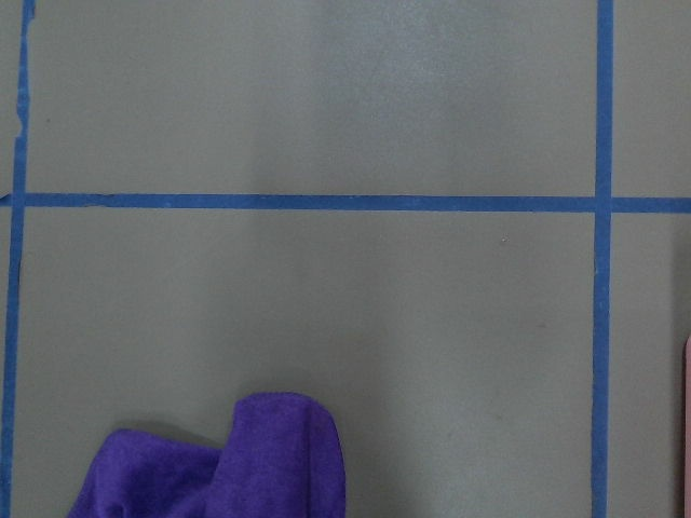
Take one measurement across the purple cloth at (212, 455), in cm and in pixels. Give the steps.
Real span ≈ 16.2 cm
Edge pixels: (96, 455), (341, 455)
Span in pixels = 341 − 96 = 245 px
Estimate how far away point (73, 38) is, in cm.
35.3
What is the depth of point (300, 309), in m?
0.333
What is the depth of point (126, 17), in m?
0.349
